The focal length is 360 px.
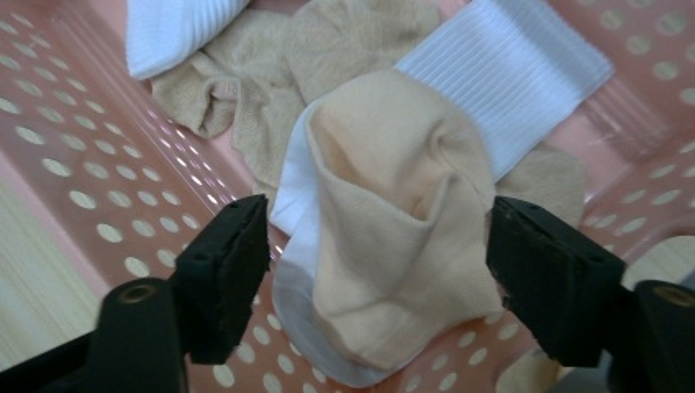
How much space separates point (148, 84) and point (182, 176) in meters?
0.054

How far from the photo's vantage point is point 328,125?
0.439 feet

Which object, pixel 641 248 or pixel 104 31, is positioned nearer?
pixel 641 248

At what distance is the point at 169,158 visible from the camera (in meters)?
0.186

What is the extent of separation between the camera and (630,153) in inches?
6.42

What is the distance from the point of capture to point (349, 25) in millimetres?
166

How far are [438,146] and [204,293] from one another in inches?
4.01

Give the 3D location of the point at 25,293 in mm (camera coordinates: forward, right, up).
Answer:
(200, -182, -55)

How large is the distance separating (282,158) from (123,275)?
0.082 metres

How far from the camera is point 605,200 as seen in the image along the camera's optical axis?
0.160 metres

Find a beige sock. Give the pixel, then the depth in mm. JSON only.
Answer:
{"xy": [394, 238], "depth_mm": 121}

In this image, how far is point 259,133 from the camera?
0.168m

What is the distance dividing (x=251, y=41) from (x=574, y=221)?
0.568 feet

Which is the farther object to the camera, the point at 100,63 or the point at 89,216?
the point at 100,63

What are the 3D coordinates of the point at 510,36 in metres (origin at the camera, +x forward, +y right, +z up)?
(0.163, 0.075, 0.073)

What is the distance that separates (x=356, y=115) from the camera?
132 mm

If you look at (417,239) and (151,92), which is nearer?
(417,239)

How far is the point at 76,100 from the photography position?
164 mm

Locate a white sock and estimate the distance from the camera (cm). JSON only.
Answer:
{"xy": [510, 90], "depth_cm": 16.1}
